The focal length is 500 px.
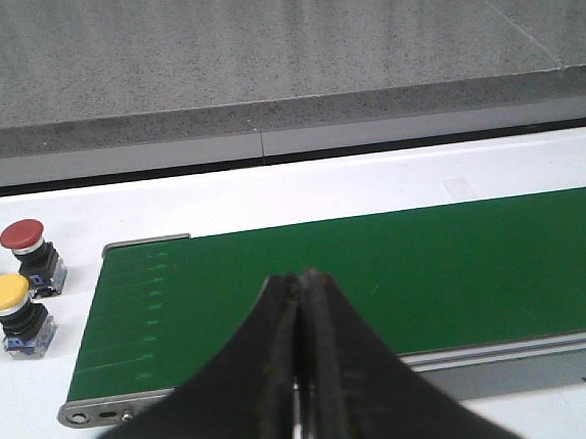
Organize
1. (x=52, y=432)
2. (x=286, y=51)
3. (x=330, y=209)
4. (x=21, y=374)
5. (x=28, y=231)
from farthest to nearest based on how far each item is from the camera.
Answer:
(x=286, y=51) > (x=330, y=209) > (x=28, y=231) > (x=21, y=374) > (x=52, y=432)

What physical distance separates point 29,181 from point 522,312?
0.584m

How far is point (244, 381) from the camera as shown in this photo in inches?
2.91

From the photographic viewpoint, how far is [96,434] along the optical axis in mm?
403

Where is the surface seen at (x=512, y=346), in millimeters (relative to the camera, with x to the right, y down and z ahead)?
(155, 89, 359)

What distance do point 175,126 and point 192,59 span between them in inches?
5.57

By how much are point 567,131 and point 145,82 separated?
1.849 feet

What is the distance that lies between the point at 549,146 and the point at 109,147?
559mm

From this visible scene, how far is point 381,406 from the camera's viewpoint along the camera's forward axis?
0.067 meters

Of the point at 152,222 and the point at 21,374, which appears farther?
the point at 152,222

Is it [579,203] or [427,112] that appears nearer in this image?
[579,203]

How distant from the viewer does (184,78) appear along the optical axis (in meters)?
0.651

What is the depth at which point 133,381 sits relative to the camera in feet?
1.181

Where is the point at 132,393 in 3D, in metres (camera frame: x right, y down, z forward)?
(-0.109, 0.118, 0.352)

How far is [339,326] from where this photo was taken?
91 mm

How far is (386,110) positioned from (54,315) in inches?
17.05

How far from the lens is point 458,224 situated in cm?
45.2

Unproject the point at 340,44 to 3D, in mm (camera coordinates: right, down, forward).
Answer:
(67, -249, 702)

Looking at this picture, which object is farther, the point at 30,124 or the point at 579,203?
the point at 30,124

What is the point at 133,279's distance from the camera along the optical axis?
0.431m

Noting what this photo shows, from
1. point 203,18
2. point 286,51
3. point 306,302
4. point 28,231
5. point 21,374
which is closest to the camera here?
point 306,302

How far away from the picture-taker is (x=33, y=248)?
18.73 inches

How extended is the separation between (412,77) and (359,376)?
588 millimetres
